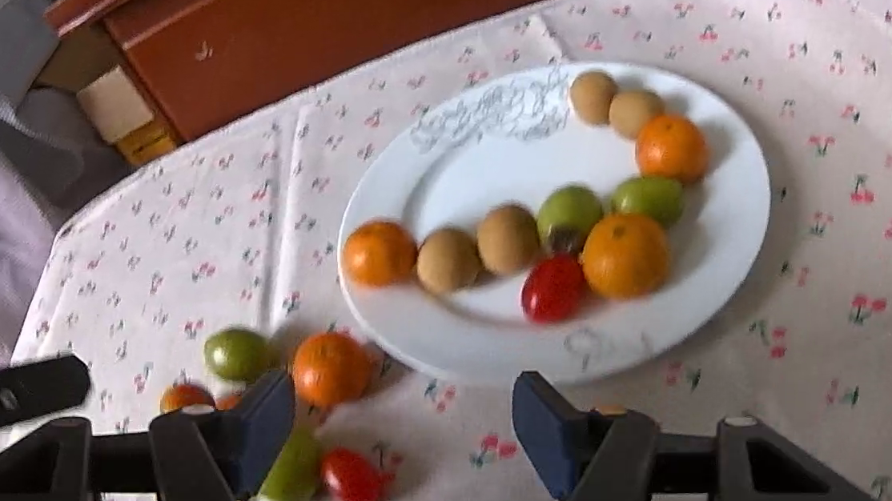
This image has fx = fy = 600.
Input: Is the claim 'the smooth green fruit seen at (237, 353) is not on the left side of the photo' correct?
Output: no
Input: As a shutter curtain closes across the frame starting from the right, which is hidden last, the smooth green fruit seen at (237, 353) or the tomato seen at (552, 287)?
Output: the smooth green fruit
